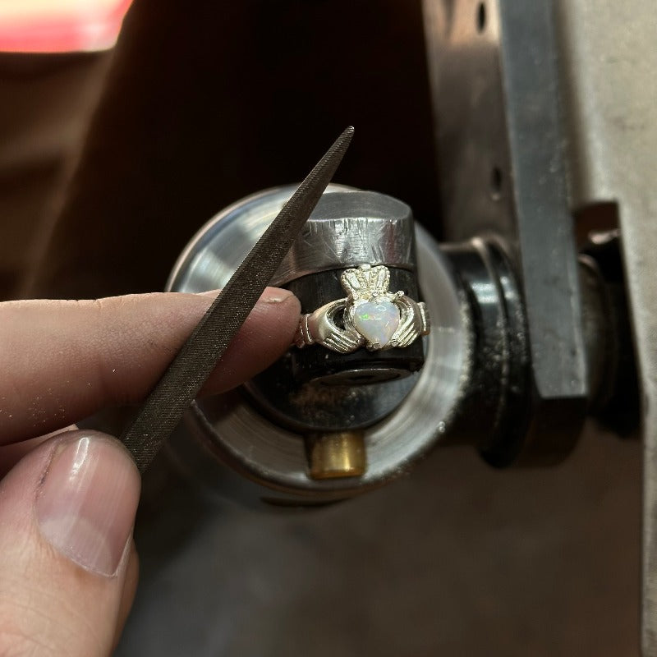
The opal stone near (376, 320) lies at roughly 152 mm from the camera.
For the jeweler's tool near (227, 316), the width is 5 mm.
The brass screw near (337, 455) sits 177 mm from the camera.
